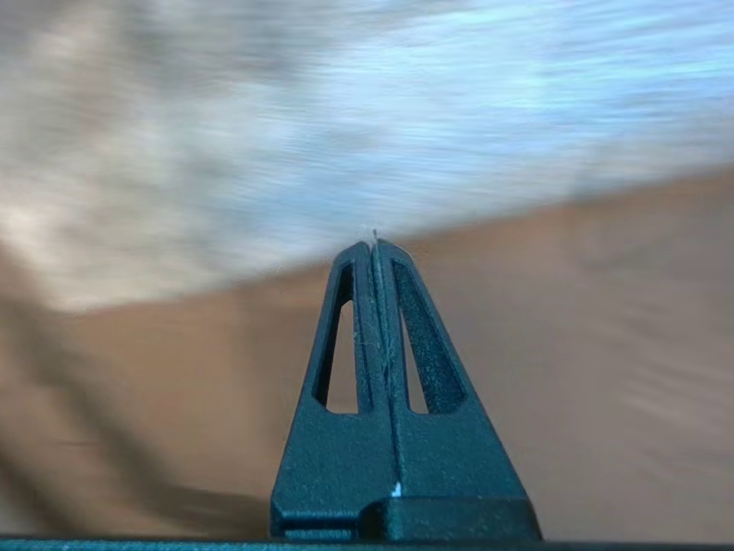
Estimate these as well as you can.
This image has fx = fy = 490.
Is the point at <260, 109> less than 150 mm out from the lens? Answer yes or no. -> no
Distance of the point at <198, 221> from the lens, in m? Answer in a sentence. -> The estimated depth of the point at <198, 221> from the camera is 0.341 m.
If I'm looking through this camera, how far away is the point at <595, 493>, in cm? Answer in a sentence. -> Relative to the camera, the point at <595, 493> sits at a depth of 35.1 cm.
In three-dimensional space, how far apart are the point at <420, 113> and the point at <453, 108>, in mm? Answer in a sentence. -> The distance from the point at <420, 113> to the point at <453, 108> is 17 mm.
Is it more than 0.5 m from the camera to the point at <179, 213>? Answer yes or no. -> no
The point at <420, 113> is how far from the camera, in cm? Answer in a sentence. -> In camera coordinates, the point at <420, 113> has a depth of 24.7 cm.
